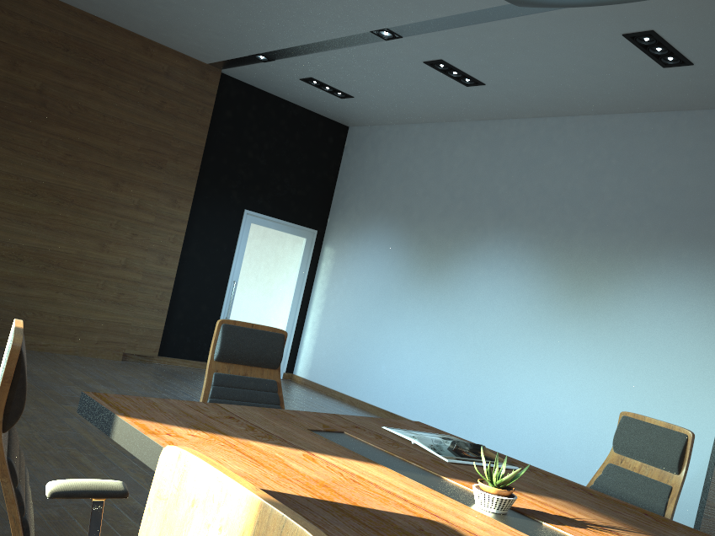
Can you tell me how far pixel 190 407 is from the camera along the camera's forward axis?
115 inches

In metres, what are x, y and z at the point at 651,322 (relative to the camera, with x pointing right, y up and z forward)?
(2.67, -0.49, 6.67)

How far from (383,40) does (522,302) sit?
2990mm

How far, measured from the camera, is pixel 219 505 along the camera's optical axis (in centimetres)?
86

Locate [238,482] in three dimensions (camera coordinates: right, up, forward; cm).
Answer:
(-14, -25, 85)

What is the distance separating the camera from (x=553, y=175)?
786 cm

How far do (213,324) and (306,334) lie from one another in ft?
4.68

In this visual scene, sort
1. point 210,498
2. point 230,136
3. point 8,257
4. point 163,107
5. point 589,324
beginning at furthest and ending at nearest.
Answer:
point 230,136 → point 163,107 → point 8,257 → point 589,324 → point 210,498

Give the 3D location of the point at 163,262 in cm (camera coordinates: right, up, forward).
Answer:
(-235, 6, 917)

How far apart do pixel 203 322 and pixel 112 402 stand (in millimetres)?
7090

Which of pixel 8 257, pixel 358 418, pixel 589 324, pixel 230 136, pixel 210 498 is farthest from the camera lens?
pixel 230 136

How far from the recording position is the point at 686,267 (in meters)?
6.53

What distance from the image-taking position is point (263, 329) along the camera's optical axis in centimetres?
373

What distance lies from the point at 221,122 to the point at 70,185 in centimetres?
207

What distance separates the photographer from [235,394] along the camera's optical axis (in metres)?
3.59

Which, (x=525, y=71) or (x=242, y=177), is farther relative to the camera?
(x=242, y=177)

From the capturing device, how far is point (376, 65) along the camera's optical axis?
774 centimetres

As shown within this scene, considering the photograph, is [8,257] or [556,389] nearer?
[556,389]

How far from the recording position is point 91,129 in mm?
8492

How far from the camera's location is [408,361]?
8930mm

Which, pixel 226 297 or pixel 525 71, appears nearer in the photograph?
pixel 525 71

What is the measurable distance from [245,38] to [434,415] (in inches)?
179

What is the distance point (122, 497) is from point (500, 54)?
5494mm
